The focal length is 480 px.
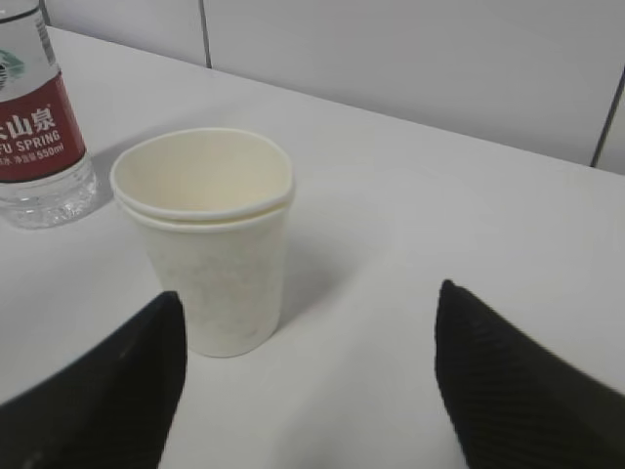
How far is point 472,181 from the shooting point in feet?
1.183

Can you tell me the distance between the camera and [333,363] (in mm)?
227

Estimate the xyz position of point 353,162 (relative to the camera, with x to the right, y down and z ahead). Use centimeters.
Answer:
(3.1, -4.4, 38.6)

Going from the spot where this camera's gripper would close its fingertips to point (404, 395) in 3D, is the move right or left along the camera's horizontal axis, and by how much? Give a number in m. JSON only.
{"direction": "right", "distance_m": 0.041}

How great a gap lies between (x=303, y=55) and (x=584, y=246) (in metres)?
0.324

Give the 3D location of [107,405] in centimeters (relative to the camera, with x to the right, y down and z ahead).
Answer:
(-3.3, 3.0, 7.8)

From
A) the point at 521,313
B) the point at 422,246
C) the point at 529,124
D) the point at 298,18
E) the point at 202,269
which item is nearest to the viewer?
the point at 202,269

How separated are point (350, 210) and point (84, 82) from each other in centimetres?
37.2

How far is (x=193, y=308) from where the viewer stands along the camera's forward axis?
21.1cm

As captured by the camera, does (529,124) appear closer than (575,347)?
No

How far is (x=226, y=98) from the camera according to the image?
0.497m

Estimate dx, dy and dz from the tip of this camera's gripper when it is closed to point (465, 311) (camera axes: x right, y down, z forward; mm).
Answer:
(33, -5, -19)

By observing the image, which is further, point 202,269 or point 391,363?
point 391,363

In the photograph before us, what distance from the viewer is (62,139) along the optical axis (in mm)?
291

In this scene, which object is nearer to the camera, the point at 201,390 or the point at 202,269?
the point at 202,269

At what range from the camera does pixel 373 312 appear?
25.4 centimetres

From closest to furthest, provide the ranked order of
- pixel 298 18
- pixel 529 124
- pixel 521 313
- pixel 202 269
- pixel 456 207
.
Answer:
pixel 202 269, pixel 521 313, pixel 456 207, pixel 529 124, pixel 298 18

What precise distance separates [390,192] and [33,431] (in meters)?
0.303

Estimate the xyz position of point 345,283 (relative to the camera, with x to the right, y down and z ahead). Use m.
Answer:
(0.017, 0.038, 0.272)

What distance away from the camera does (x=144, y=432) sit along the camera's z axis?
0.093m

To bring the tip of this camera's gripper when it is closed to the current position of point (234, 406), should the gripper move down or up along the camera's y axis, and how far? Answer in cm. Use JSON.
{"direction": "down", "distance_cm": 5.7}

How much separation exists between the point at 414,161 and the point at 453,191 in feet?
0.160

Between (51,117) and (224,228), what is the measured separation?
16.8 cm

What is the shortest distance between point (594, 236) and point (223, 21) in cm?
41.8

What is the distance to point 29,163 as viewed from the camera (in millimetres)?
283

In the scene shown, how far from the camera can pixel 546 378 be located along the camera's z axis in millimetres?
78

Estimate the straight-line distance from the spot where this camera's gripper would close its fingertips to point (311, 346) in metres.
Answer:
0.121
